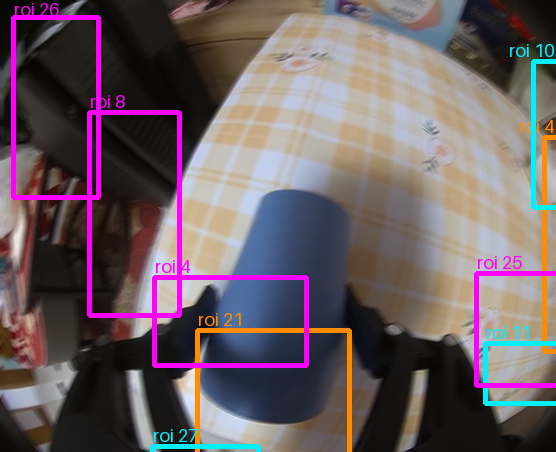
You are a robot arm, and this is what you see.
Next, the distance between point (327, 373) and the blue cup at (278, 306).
37 mm
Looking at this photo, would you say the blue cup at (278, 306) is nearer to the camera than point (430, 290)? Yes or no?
Yes
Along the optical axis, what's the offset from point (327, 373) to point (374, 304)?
57 mm
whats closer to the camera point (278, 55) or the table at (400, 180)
The table at (400, 180)
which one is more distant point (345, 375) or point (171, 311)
Point (171, 311)
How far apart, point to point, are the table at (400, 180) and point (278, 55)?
198 mm
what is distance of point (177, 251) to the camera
153 mm
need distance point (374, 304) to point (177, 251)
150 mm
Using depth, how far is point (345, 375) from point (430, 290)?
89 mm
